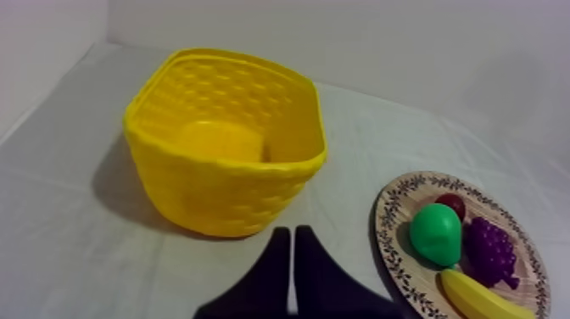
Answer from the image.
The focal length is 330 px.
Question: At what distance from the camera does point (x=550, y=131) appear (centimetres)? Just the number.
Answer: 78

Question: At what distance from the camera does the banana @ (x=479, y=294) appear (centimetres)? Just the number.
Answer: 30

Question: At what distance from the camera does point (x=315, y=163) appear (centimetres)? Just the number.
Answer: 28

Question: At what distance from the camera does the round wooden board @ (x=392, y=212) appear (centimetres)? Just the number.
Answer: 42

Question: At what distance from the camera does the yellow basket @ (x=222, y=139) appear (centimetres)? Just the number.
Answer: 45

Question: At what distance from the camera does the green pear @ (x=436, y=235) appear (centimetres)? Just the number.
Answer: 34

